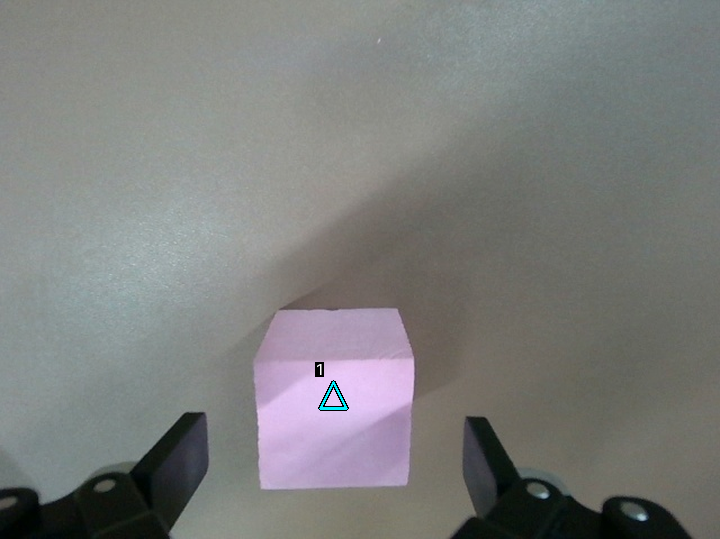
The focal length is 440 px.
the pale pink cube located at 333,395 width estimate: 62 millimeters.
